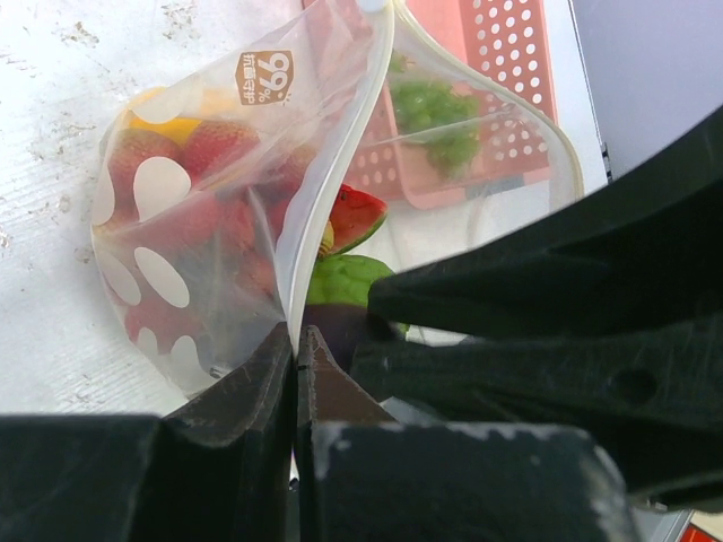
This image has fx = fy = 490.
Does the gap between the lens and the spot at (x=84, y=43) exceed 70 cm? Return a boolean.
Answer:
False
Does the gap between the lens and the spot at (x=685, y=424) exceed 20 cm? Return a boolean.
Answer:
False
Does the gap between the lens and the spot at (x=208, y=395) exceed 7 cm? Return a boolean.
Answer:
True
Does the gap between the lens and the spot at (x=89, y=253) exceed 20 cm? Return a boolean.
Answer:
True
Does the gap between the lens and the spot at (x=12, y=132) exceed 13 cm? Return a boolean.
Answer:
True
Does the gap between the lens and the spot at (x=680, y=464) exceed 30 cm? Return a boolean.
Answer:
False
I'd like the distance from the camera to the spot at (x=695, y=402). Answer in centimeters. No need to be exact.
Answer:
Somewhere near 9 cm.
